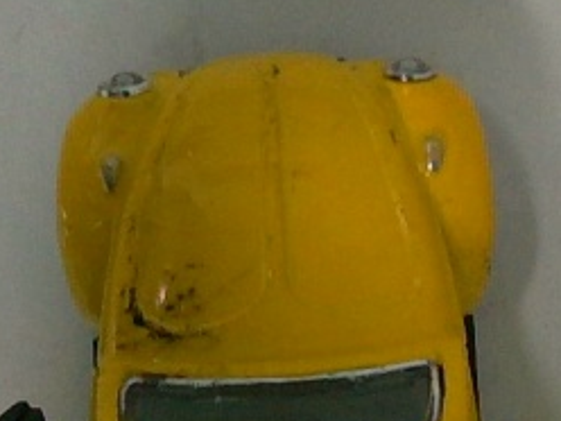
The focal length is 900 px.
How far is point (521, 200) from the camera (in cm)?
12.0
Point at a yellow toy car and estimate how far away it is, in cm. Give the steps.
Location: (279, 213)
Edges: (93, 410), (470, 392)
Span in the image = √((470 − 93)² + (410 − 392)²) = 377 px
Real span ≈ 3.6 cm
Distance = focal length × real span ÷ span in the image = 900 × 3.6 ÷ 377 = 8.6 cm
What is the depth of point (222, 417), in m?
0.08
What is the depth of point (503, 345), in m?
0.12
